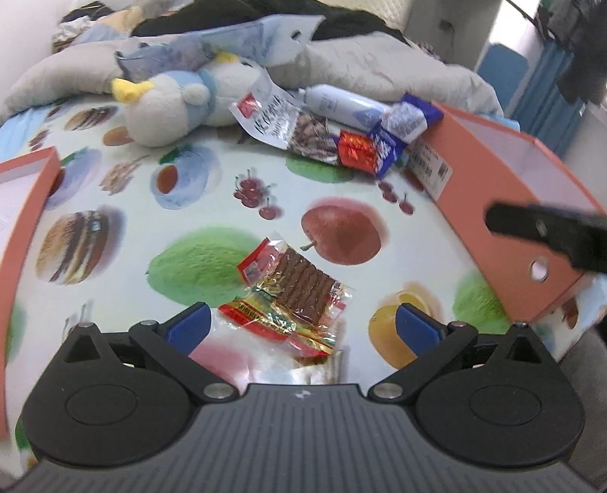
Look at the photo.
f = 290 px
**Question:** Tell me the distance from the viewpoint to the snack packet at (x=291, y=293). Measure in cm.
**Answer:** The distance between the camera and the snack packet at (x=291, y=293) comes out to 22.7 centimeters.

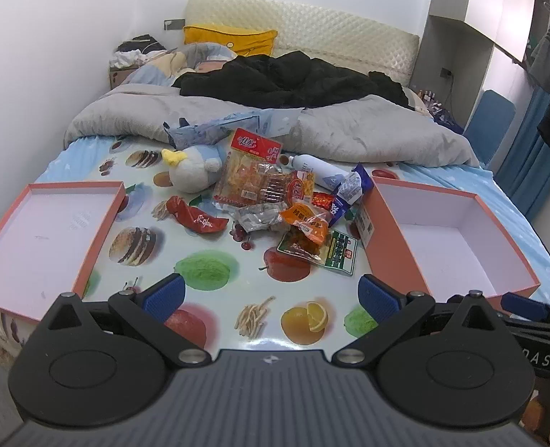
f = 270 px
**Question:** Tell me the distance from the viewpoint to the yellow pillow at (x=230, y=40). Measure in cm.
**Answer:** The distance between the camera and the yellow pillow at (x=230, y=40) comes out to 148.0 centimeters.

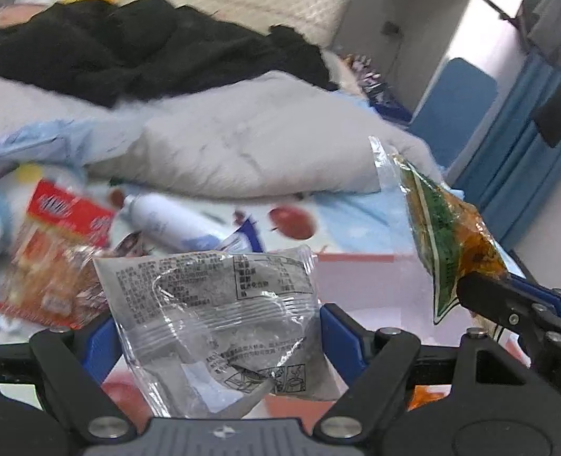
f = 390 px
**Question:** Tell me the distance from the viewpoint to the bed at (x=280, y=214). Measure in cm.
**Answer:** The distance between the camera and the bed at (x=280, y=214) comes out to 70.8 centimeters.

